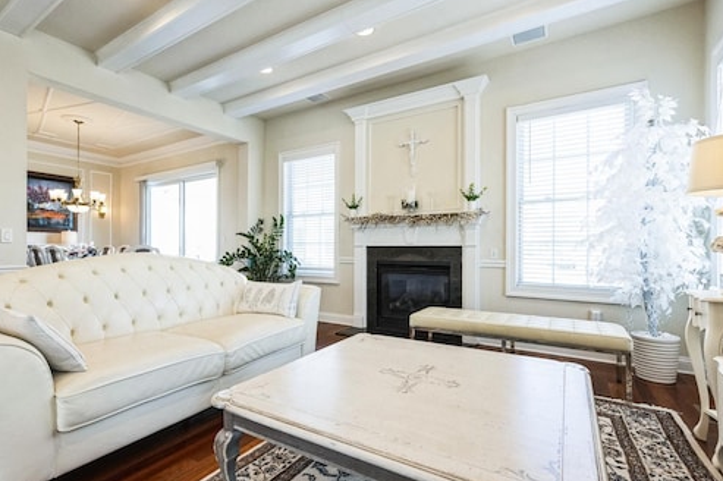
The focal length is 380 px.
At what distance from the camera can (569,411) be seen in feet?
4.61

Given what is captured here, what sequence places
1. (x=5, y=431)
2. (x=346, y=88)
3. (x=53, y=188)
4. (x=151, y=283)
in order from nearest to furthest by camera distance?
(x=5, y=431)
(x=151, y=283)
(x=346, y=88)
(x=53, y=188)

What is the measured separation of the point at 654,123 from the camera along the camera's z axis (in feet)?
10.5

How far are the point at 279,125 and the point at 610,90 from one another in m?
4.02

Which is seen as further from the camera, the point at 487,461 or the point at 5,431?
the point at 5,431

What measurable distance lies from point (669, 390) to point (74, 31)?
565 centimetres

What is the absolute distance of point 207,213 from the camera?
623 centimetres

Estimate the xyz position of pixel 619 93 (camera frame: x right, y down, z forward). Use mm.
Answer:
(2279, -1318, 3592)

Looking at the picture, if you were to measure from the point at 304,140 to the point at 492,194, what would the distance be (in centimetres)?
269

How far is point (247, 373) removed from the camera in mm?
2327

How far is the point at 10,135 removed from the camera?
297 cm

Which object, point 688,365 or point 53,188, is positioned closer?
point 688,365

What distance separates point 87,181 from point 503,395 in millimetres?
8121

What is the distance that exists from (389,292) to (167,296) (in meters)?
2.71

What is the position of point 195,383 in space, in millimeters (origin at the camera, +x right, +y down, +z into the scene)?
(-906, 775, 1965)

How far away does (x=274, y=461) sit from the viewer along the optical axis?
1.79m

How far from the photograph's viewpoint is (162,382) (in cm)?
176

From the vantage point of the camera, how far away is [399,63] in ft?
12.4

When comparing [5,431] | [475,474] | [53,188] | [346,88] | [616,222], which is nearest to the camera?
[475,474]

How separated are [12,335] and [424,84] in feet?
14.4

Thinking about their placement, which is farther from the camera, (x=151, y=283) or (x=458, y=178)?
(x=458, y=178)

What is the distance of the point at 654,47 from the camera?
3.48 m

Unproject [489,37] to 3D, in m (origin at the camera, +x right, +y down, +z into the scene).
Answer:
(1.07, -1.74, 3.34)
